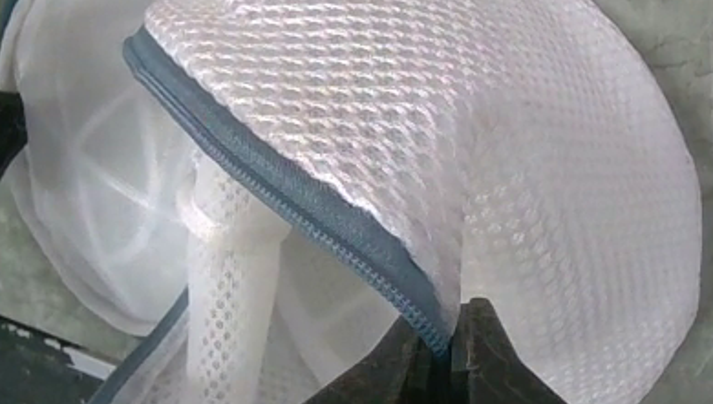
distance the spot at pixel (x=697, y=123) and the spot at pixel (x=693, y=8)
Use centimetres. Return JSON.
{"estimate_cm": 3.1}

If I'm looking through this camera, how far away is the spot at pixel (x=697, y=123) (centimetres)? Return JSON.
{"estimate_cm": 21.0}

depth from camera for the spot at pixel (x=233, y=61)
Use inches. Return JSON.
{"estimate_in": 5.4}

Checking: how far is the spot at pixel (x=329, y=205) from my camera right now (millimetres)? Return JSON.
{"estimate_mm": 122}

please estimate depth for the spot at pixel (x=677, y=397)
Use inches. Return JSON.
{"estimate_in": 9.1}

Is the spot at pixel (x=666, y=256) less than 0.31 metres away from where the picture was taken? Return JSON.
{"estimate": true}

